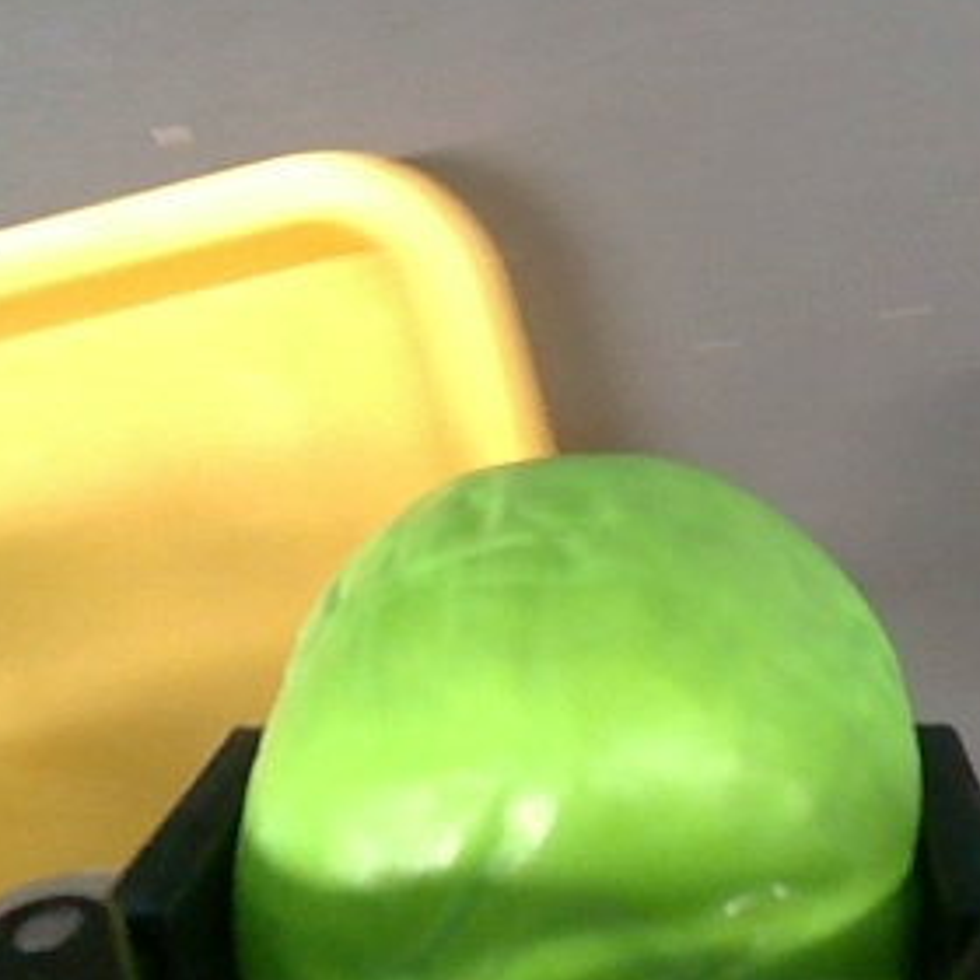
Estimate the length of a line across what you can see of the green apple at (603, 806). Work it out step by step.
True size ~ 6.2 cm
Edge pixels: (246, 806), (918, 806)
Size in pixels = 918 - 246 = 672 px
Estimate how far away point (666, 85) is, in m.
0.295
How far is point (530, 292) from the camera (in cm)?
30.5
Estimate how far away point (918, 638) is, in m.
0.309
